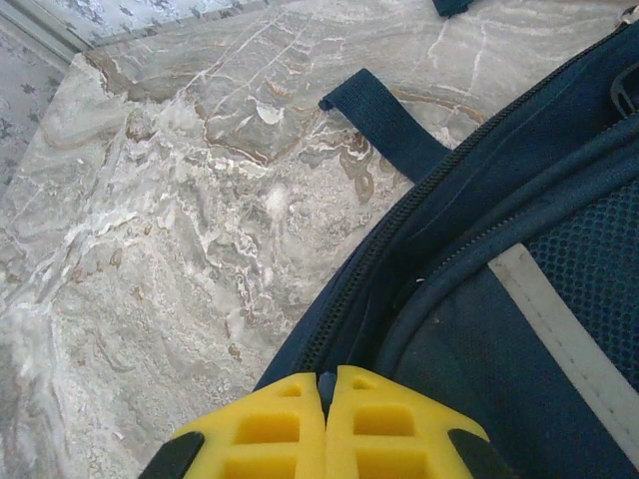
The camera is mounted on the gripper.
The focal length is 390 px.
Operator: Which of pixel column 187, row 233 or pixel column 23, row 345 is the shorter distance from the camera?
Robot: That would be pixel column 187, row 233.
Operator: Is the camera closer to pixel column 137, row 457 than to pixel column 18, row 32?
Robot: Yes.
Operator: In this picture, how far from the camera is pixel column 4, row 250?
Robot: Estimated at 0.375 meters.
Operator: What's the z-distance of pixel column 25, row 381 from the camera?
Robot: Close to 0.290 meters.
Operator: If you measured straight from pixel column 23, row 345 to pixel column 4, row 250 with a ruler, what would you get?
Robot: It's about 0.124 meters.
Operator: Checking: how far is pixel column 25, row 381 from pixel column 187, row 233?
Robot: Roughly 0.174 meters.
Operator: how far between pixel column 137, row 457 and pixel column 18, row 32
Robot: About 0.491 meters.
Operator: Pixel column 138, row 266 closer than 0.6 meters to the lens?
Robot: Yes.
